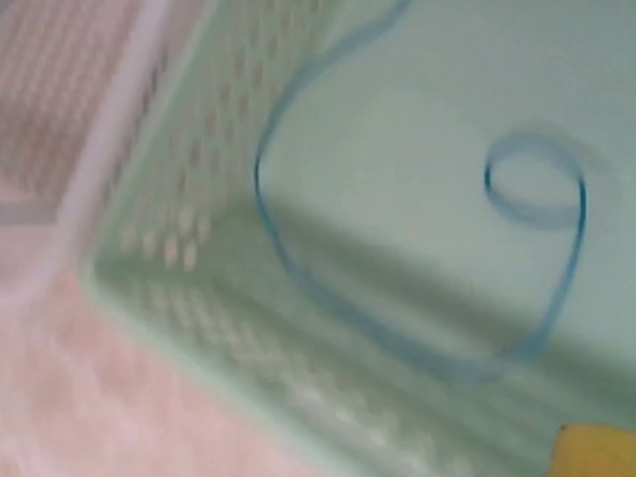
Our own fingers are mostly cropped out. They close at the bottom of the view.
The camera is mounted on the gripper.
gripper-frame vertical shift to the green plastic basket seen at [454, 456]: 129 mm down
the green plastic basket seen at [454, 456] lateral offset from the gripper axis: 87 mm right
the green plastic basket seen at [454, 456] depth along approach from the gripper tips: 123 mm
